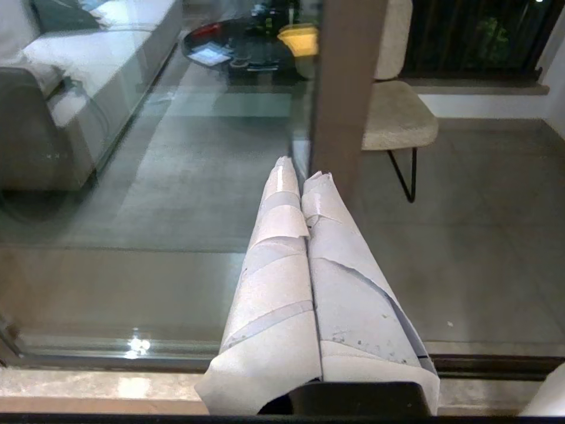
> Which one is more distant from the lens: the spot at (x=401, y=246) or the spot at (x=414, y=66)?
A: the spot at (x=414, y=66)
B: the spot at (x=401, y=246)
A
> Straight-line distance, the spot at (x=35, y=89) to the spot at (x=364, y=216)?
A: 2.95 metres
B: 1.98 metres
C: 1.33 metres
C
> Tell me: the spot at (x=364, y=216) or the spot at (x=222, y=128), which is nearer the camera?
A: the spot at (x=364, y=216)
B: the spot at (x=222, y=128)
B
